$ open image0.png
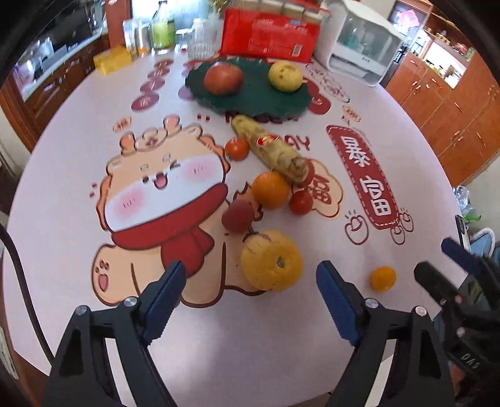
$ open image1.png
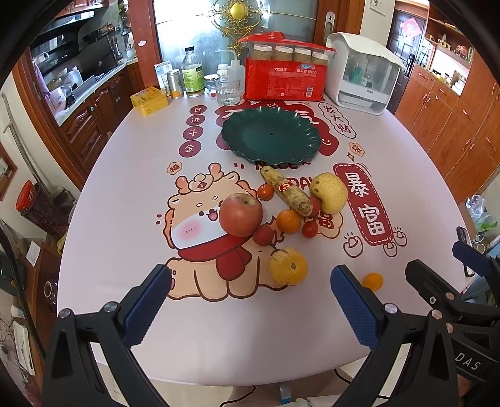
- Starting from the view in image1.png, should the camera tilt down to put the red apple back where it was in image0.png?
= yes
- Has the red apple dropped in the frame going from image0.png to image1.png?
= yes
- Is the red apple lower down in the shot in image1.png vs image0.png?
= yes
